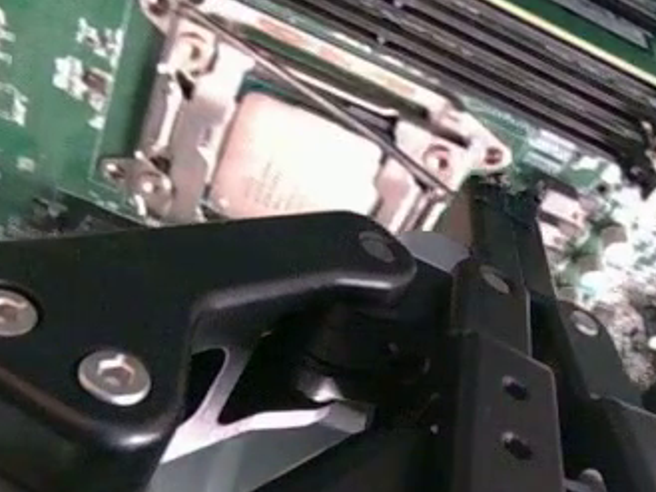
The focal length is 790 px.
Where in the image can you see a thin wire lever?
[320,100]

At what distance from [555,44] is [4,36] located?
5.63 inches

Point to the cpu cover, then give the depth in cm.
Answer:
[200,130], 21.9 cm

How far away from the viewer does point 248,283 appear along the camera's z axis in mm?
95

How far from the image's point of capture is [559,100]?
199 mm

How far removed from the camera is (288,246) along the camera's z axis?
0.106 metres

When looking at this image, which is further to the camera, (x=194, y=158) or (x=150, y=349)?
(x=194, y=158)

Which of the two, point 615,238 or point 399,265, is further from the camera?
point 615,238

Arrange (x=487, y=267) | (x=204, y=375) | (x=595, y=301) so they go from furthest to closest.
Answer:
(x=595, y=301)
(x=487, y=267)
(x=204, y=375)

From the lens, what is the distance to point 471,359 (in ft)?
0.301

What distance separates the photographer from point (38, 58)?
22.3 centimetres

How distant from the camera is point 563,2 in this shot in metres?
0.165

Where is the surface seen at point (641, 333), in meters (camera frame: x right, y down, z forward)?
(0.101, 0.028, 0.243)

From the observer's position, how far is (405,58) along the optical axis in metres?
0.196

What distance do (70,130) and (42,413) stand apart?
7.07 inches

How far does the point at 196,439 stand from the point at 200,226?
0.026 m

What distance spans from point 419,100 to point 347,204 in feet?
0.118

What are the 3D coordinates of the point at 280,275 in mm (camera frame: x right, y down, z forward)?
(-6, 4, 99)

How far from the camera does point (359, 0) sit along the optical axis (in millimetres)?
191
